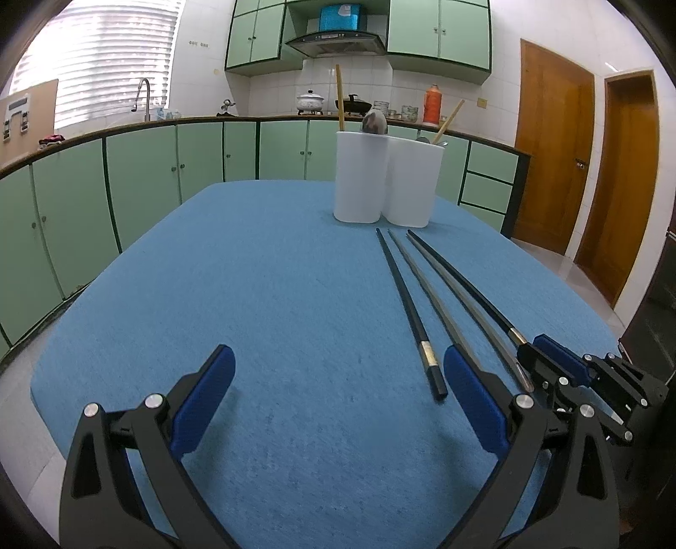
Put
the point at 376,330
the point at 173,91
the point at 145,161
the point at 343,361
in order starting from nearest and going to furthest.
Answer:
the point at 343,361 < the point at 376,330 < the point at 145,161 < the point at 173,91

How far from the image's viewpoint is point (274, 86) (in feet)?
6.846

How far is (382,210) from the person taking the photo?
0.370 m

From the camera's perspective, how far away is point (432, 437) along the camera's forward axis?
102 millimetres

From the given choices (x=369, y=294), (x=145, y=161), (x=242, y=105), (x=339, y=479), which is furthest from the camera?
(x=242, y=105)

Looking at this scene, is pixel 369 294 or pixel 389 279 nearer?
pixel 369 294

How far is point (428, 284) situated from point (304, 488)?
184 mm

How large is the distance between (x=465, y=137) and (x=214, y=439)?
6.228 feet

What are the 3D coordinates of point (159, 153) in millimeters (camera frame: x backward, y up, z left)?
(-1059, 686, 1004)

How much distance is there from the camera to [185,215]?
1.134 ft

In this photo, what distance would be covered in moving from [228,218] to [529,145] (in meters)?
2.501

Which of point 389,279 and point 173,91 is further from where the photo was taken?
point 173,91

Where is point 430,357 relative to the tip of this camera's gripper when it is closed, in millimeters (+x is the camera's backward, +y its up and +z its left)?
(-12, -12, -54)

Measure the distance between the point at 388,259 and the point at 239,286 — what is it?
0.466 feet

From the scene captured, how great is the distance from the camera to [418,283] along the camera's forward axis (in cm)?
22.4

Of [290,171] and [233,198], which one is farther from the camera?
[290,171]

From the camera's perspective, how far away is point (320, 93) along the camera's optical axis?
2018mm

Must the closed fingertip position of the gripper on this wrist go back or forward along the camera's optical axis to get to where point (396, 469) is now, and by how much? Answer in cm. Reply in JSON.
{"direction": "back", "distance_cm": 4.2}

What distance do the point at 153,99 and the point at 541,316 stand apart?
7.660ft

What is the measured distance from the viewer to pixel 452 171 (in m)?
1.569

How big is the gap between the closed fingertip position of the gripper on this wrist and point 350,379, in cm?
2.1

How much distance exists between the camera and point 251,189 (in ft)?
1.601

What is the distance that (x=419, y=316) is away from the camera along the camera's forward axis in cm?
18.3

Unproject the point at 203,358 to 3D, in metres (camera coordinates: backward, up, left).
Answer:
(-0.132, -0.047, 0.080)

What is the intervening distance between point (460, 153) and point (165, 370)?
6.155ft

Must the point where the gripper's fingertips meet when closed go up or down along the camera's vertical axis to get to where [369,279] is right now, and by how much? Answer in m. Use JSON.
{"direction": "up", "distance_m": 0.033}

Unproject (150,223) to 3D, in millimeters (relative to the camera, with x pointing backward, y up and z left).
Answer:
(-1161, 306, 1075)
